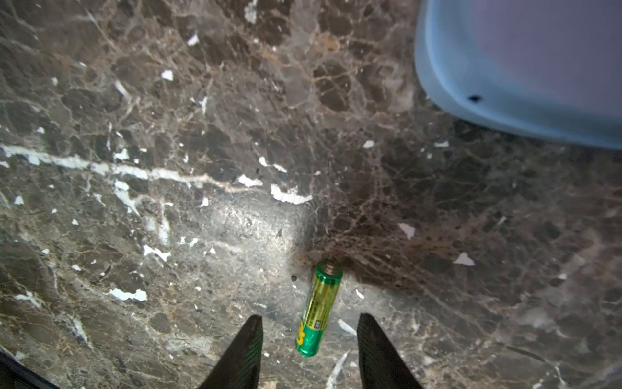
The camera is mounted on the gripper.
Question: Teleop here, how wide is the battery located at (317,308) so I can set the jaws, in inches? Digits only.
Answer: 0.5

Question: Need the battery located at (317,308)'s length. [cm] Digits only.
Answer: 5.0

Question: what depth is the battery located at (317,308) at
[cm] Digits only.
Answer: 10.8

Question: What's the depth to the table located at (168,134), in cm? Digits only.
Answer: 11.3

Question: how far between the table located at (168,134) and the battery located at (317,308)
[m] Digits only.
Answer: 0.112

